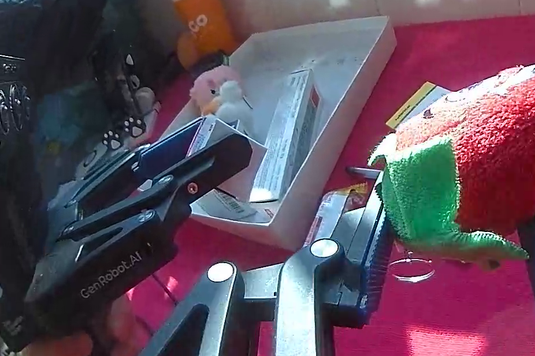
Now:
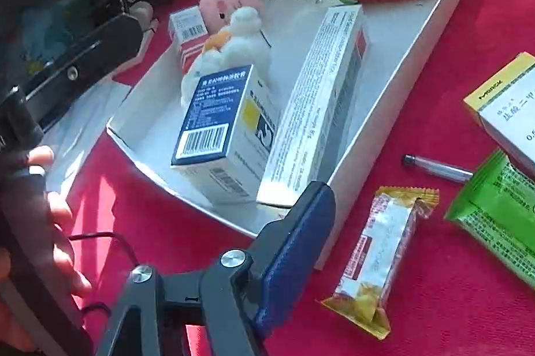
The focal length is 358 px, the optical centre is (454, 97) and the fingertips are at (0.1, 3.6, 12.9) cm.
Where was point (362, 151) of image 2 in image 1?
[315, 166]
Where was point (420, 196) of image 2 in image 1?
[354, 188]
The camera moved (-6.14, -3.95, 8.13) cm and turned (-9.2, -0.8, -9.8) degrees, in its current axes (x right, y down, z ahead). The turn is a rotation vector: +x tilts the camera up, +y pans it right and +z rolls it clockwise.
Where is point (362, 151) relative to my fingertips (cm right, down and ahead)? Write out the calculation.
Match in image 1: (315, 166)
Lens distortion: small
Corrected for the turn = (315, 166) rotated by (9.2, 0.8, 9.8) degrees = (318, 84)
Parallax in y = 84 - 151 = -67 px
Pixels from centre = 84 - 97 = -13 px
Depth = (focal length * move down - pixels from centre * move ahead) / parallax = (358 * (-3.95) - (-13) * 8.13) / (-67) = (-1414.1 - (-105.69)) / (-67) = -1308.41 / (-67) = 19.5 cm
Right of the camera ~ -5.2 cm
Down from the camera ~ 3.0 cm
Offset = (right, down, depth) - fingertips = (-5.2, 3.0, 19.5) - (0.1, 3.6, 12.9) = (-5.3, -0.6, 6.6) cm
If I closed now, would that point be between the fingertips? no
